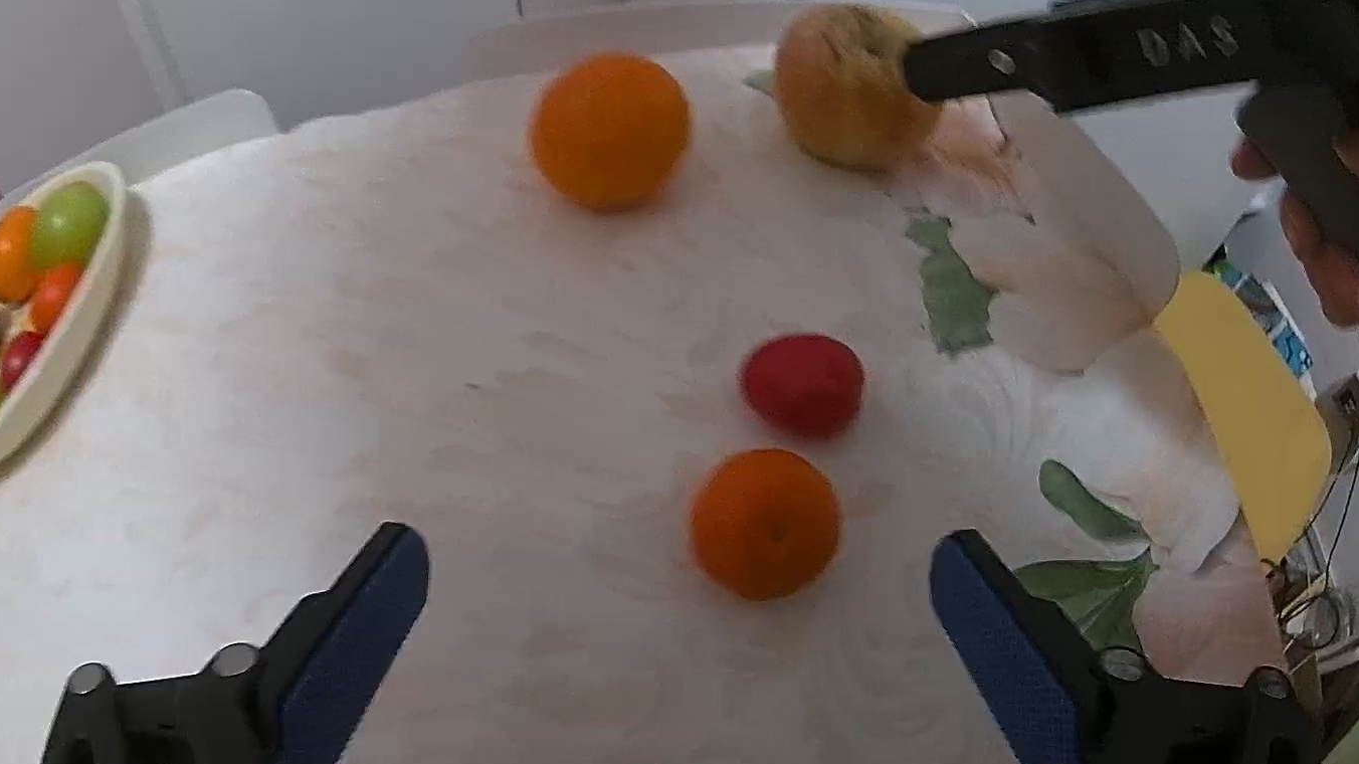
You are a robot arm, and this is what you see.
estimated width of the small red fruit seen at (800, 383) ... 3.4 cm
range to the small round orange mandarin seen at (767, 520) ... 13.3 cm
